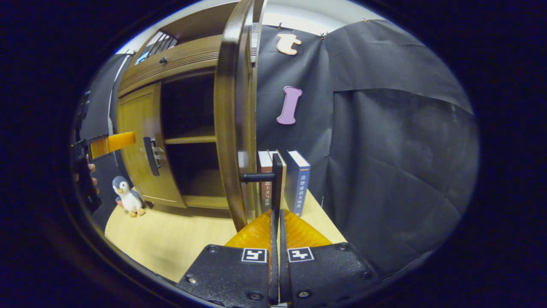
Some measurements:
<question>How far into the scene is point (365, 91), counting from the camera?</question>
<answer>That's 52.3 centimeters.</answer>
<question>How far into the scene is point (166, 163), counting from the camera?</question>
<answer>That's 34.8 centimeters.</answer>
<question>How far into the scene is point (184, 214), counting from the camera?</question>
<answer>That's 49.6 centimeters.</answer>
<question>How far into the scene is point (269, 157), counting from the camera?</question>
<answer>That's 54.0 centimeters.</answer>
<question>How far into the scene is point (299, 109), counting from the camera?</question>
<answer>That's 94.7 centimeters.</answer>
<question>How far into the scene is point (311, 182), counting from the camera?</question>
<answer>That's 119.5 centimeters.</answer>
